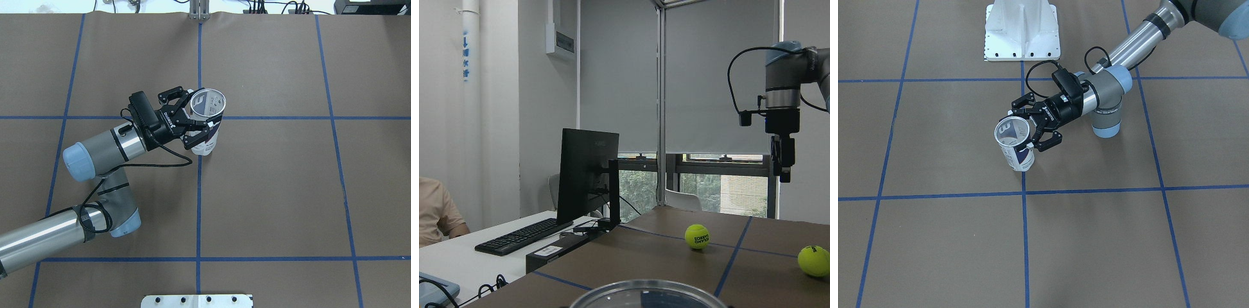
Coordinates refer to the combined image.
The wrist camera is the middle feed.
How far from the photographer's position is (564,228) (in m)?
1.260

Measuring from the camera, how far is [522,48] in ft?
6.701

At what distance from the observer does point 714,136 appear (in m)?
2.101

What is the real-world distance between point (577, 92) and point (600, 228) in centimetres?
165.3

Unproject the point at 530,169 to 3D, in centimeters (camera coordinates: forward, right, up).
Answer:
(211.2, -66.2, -9.8)

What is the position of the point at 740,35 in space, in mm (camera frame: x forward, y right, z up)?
(2006, 781, 807)

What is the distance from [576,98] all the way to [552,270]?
203.2 centimetres

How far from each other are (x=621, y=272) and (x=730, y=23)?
75.53 inches

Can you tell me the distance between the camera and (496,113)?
209.6 centimetres

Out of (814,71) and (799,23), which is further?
(799,23)

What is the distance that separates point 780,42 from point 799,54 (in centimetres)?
4.7

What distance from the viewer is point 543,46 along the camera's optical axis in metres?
2.226

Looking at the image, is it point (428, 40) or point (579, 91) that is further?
point (579, 91)

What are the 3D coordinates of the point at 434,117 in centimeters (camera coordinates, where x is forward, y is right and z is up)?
(205.4, -131.6, 26.4)

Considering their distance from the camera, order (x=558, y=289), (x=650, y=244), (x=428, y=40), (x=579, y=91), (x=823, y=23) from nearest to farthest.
(x=558, y=289) < (x=650, y=244) < (x=823, y=23) < (x=428, y=40) < (x=579, y=91)

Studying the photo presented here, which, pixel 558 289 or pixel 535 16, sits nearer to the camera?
pixel 558 289

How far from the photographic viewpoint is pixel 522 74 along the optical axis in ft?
6.719

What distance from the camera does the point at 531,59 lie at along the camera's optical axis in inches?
83.34

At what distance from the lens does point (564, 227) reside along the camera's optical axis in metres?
1.259

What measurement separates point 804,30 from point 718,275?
1.705m

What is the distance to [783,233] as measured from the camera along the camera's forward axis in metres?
0.968

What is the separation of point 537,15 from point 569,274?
203.1cm

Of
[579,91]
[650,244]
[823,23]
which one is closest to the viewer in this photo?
[650,244]
